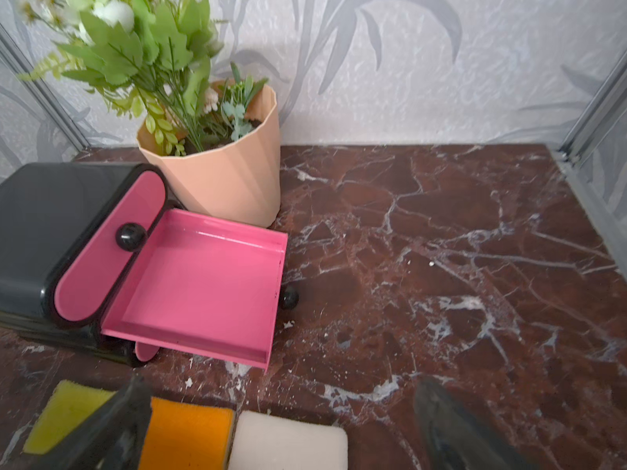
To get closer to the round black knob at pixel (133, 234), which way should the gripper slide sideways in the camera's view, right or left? left
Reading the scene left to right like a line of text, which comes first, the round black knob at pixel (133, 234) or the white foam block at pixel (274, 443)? the round black knob
